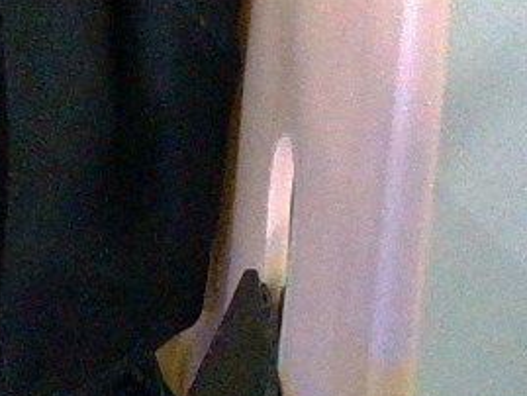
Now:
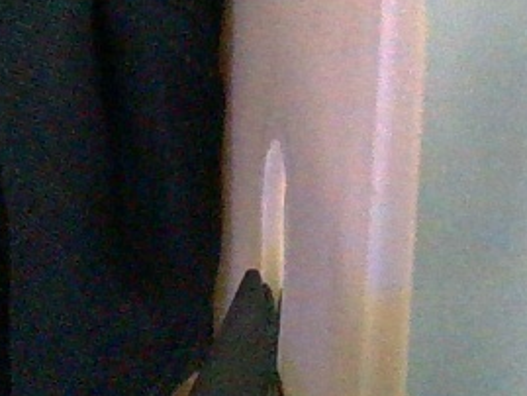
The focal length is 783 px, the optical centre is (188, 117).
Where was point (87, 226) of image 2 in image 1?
moved
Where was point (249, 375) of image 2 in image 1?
on the gripper
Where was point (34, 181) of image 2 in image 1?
moved
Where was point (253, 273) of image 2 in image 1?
on the gripper
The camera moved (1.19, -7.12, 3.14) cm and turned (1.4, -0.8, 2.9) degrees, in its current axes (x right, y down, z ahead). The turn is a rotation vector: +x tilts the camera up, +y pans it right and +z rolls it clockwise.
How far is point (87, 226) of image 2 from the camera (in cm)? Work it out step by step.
Match in image 1: it moved, so can't triangulate
Depth by eye ≈ 14.0 cm
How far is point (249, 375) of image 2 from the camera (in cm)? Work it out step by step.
Match in image 1: it moves with the camera, so can't triangulate
Depth by eye ≈ 7.6 cm
